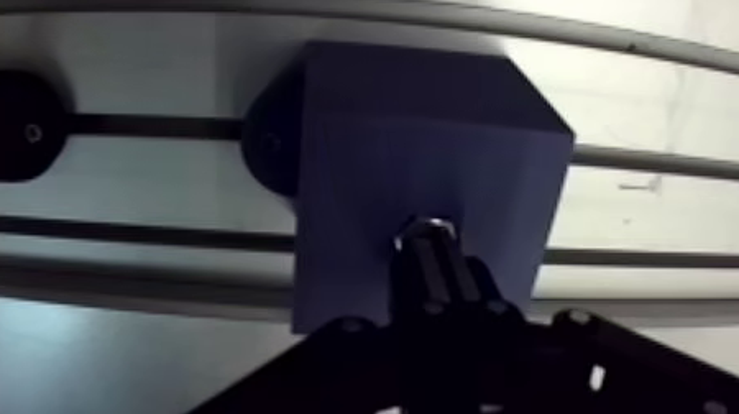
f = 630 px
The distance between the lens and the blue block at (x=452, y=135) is 16.4 cm.
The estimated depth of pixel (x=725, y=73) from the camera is 23.3 cm.
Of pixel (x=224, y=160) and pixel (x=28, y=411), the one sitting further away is pixel (x=28, y=411).
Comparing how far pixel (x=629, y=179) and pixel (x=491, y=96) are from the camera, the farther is pixel (x=629, y=179).
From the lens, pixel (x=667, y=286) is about 28.8 cm away.
